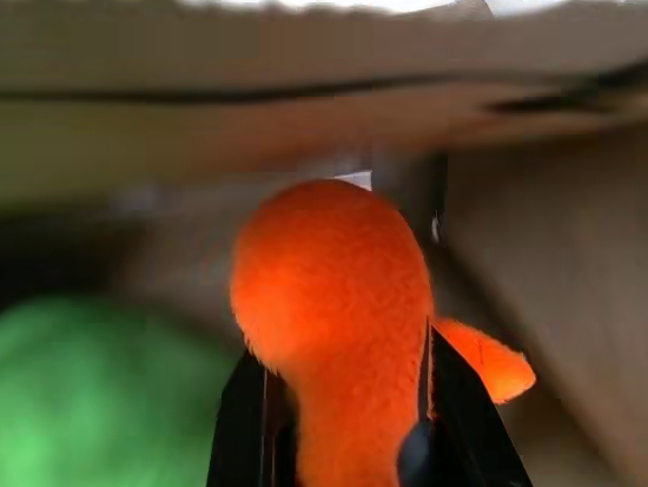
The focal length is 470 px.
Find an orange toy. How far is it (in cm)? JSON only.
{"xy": [332, 298], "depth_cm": 7.4}
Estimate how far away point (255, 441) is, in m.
0.068
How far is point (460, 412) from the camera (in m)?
0.072
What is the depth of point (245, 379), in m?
0.079
